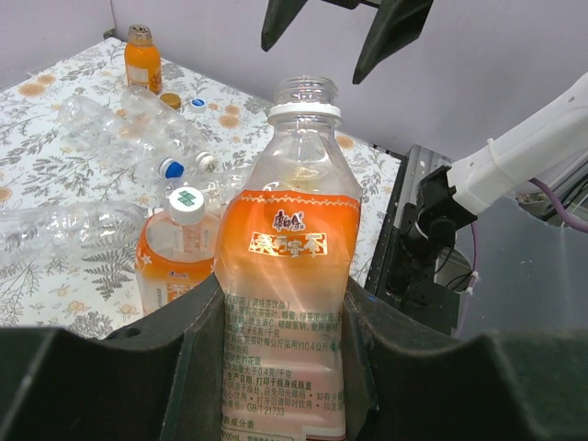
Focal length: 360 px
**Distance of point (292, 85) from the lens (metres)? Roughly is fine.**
About 0.14 metres.

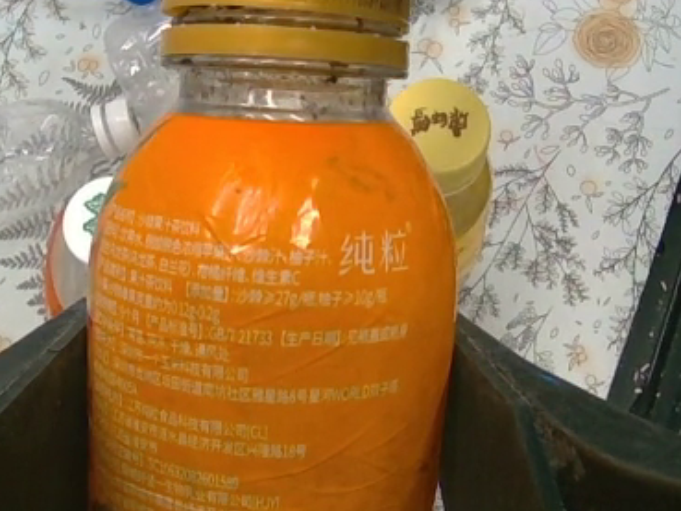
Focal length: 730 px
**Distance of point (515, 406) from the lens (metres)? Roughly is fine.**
About 0.09 metres.

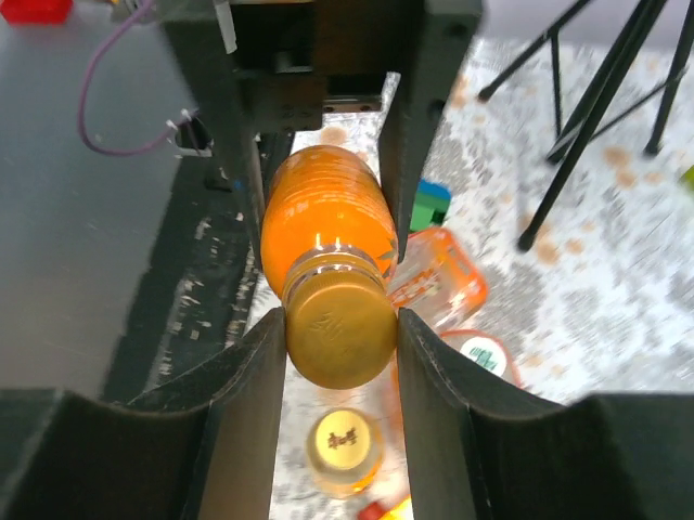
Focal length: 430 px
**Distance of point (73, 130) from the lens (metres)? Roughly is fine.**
About 0.63 metres.

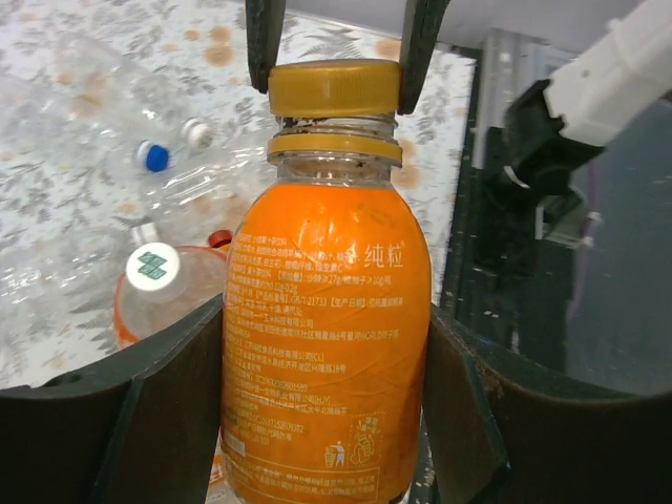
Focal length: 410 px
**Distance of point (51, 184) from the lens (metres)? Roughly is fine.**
About 0.46 metres.

